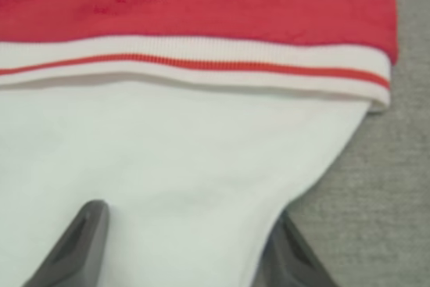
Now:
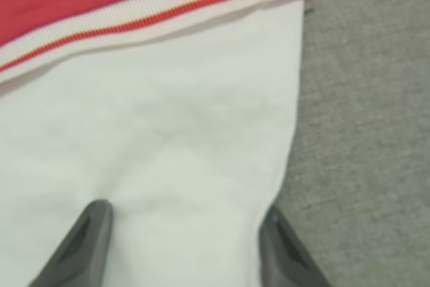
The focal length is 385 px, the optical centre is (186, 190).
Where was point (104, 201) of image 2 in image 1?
moved
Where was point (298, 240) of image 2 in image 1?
moved
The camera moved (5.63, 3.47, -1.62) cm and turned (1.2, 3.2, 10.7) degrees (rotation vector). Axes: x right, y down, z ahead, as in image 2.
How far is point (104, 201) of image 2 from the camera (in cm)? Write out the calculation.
Match in image 1: it moved, so can't triangulate
Depth by eye ≈ 9.9 cm
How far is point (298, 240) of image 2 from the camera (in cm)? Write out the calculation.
Match in image 1: it moved, so can't triangulate
Depth by eye ≈ 8.5 cm
